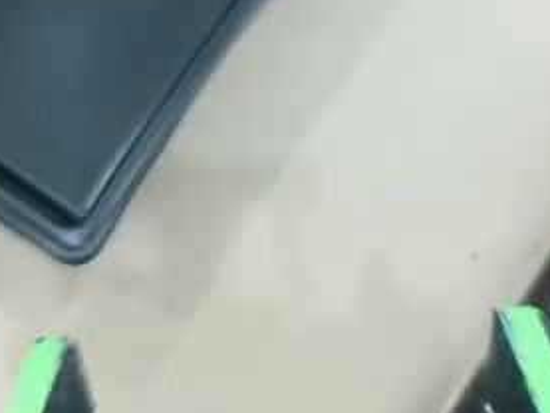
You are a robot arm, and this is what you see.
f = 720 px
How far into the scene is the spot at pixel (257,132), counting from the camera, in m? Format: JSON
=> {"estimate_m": 0.256}
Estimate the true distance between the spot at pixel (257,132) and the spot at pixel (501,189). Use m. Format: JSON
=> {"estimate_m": 0.097}
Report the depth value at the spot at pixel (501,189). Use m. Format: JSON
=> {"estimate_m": 0.268}
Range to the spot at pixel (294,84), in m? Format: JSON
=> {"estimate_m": 0.259}
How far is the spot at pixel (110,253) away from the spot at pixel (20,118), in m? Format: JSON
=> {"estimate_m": 0.057}
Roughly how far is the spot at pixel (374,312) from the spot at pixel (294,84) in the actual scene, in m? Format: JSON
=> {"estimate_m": 0.088}
